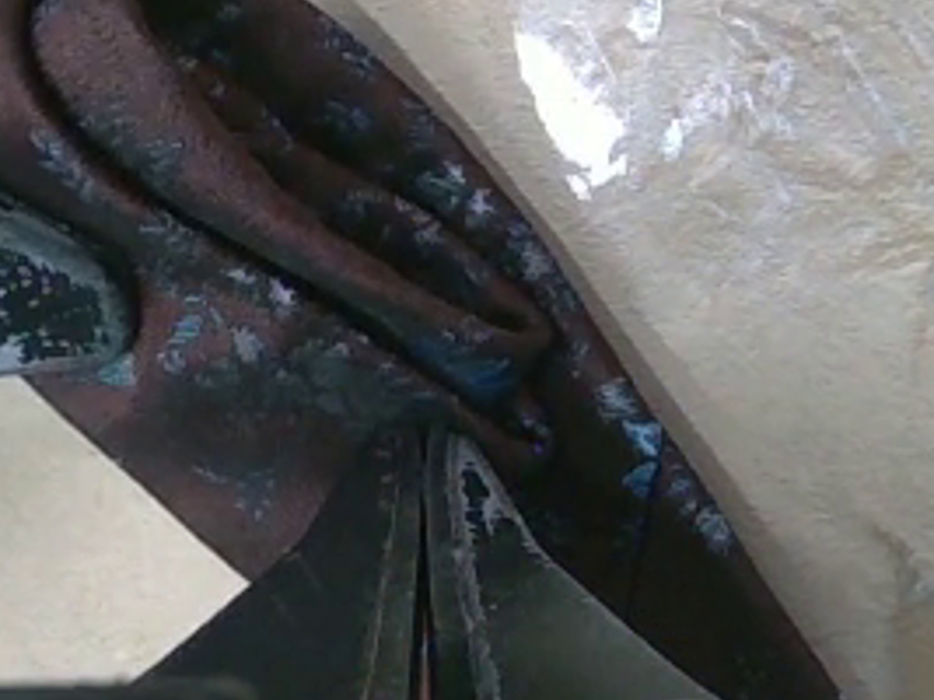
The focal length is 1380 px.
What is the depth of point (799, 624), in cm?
14.8
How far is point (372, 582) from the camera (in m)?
0.10
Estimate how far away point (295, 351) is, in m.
0.14
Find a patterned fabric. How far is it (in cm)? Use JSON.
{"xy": [334, 274], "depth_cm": 14.1}
